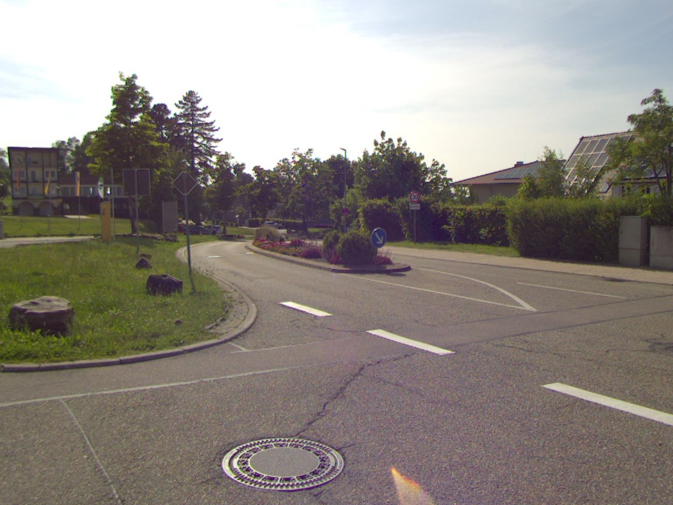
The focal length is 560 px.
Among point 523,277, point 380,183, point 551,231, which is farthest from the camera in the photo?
point 380,183

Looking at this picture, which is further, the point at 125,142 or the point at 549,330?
the point at 125,142

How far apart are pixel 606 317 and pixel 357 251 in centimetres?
930

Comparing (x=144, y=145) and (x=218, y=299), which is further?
(x=144, y=145)

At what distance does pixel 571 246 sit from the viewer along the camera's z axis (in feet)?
64.7

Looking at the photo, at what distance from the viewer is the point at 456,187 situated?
64263 millimetres

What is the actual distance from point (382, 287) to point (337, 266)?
463 centimetres

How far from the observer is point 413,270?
52.5 ft

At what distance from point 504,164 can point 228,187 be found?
38.3m

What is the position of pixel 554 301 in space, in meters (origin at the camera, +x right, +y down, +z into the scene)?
(4.08, 0.88, 10.58)

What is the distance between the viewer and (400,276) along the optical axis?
14.6 metres

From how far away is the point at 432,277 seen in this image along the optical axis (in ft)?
46.8

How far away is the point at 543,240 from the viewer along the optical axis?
817 inches

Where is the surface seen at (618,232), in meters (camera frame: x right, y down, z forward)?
(9.02, -0.62, 18.05)

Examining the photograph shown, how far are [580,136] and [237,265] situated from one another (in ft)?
144

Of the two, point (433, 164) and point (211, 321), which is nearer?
point (211, 321)

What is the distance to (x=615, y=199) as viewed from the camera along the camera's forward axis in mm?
18402

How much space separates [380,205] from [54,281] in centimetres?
3087

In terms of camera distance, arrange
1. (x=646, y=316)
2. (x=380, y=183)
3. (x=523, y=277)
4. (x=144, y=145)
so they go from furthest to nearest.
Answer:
(x=380, y=183) → (x=144, y=145) → (x=523, y=277) → (x=646, y=316)

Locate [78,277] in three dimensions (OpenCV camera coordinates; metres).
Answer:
(-5.13, 0.49, 10.90)

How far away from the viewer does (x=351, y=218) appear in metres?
55.0

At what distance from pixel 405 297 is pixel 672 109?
1291 centimetres

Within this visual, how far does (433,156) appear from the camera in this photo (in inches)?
1806
